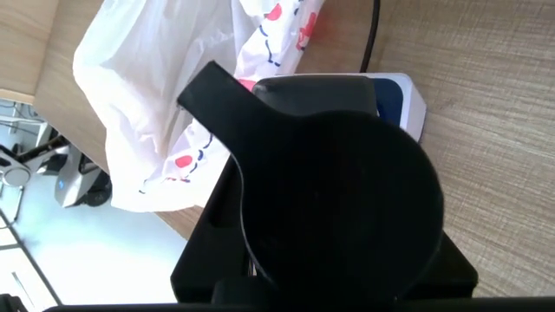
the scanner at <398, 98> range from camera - 5.8 inches
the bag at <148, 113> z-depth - 12.9 inches
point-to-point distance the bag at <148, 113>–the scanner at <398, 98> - 11.0 inches
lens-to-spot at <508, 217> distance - 6.7 inches
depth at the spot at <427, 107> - 8.0 inches
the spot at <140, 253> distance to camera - 59.1 inches
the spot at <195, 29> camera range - 12.7 inches
